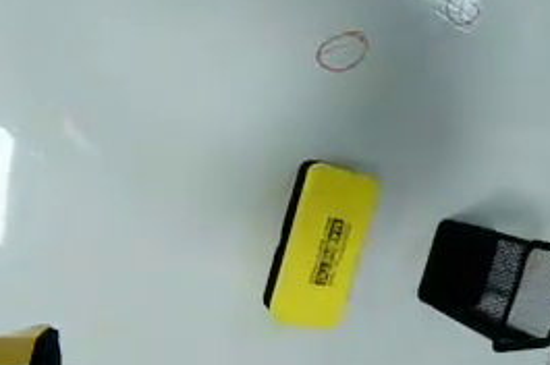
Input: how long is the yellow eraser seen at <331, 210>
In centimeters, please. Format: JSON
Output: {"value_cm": 10.9}
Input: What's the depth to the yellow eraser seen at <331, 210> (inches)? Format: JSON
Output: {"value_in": 10.9}
